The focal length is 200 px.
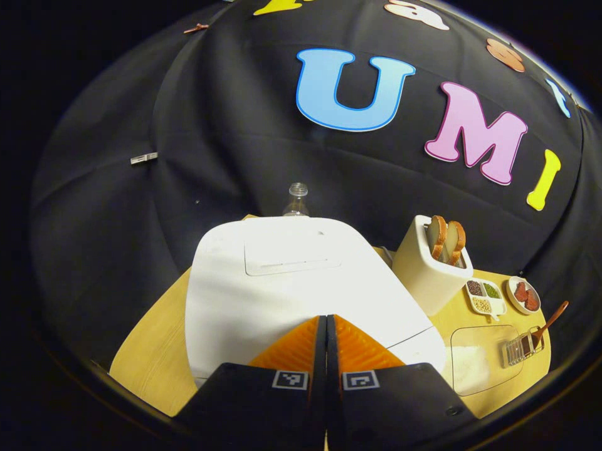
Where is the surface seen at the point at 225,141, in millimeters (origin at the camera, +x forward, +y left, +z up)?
(532, 235, 286)

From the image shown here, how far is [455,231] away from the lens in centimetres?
29.1

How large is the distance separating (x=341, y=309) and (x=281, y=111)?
546mm

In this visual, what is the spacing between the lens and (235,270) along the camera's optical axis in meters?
0.20

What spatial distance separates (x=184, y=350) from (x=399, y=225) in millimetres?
646

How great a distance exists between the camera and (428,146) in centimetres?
41.6

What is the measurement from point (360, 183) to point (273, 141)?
276 mm

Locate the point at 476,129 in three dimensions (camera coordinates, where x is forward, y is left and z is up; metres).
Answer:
(0.329, -0.473, 0.314)

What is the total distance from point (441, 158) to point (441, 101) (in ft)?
0.64

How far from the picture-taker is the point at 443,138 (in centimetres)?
39.1

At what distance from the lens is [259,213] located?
629 millimetres

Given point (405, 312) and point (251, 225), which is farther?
point (251, 225)

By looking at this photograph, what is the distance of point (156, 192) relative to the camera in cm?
60.0

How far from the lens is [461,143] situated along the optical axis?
37.5 centimetres

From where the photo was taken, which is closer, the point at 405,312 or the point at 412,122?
the point at 405,312

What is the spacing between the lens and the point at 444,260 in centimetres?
29.9

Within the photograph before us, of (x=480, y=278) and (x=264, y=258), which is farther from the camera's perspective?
(x=480, y=278)

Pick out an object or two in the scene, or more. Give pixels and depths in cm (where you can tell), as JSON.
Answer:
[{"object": "chopstick holder", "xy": [520, 351]}, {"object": "small bottle", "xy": [296, 199]}, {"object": "white rice cooker", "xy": [297, 282], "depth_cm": 19.5}]
